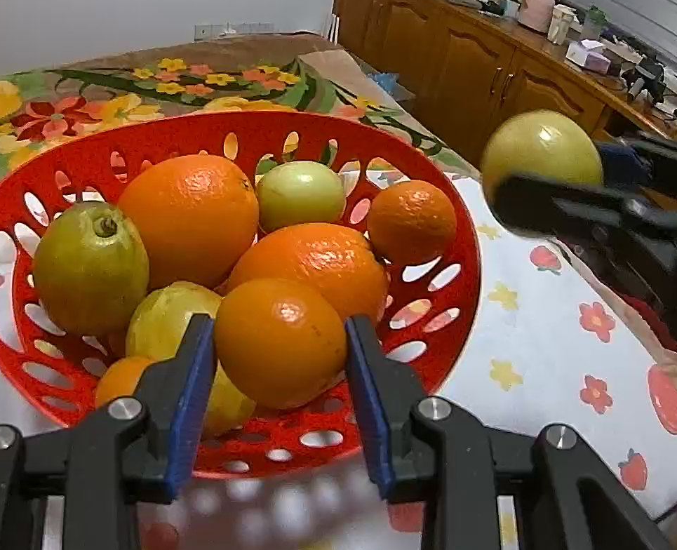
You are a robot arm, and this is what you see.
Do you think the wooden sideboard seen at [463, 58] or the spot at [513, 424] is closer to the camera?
the spot at [513, 424]
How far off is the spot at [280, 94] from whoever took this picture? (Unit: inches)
42.1 inches
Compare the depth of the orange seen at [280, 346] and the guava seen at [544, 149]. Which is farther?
the guava
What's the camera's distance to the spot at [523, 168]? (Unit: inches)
5.4 inches
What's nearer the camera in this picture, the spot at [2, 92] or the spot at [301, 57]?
the spot at [2, 92]
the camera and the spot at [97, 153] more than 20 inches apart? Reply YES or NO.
NO
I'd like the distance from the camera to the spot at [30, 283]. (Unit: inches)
6.8 inches
